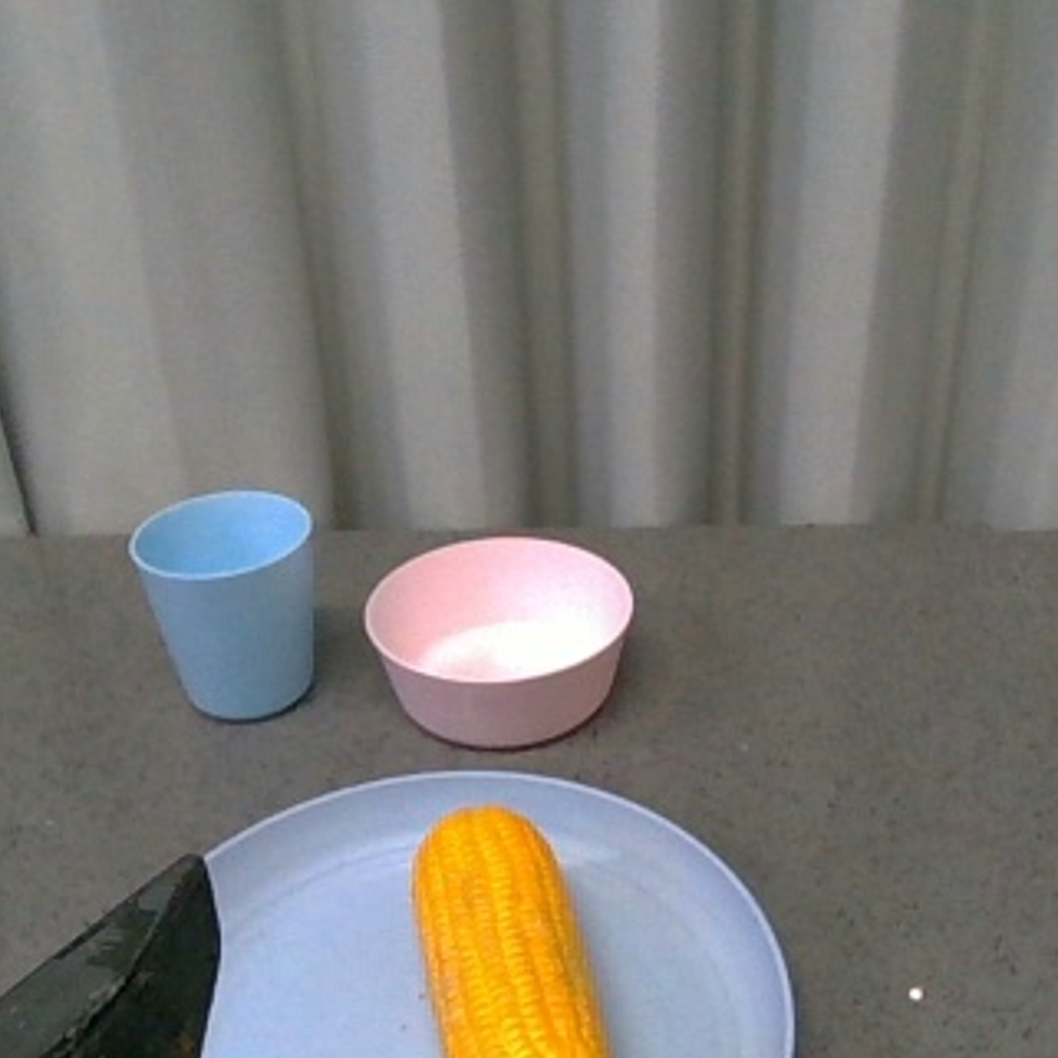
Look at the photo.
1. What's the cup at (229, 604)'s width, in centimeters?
I'd estimate 6.7 cm.
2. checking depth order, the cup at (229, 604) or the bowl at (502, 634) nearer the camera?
That would be the cup.
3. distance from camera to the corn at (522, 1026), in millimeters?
The corn at (522, 1026) sits about 376 mm away.
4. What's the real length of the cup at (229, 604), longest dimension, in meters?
Around 0.106 m long.
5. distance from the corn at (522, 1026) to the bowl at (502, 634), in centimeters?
Somewhere around 28.2 cm.
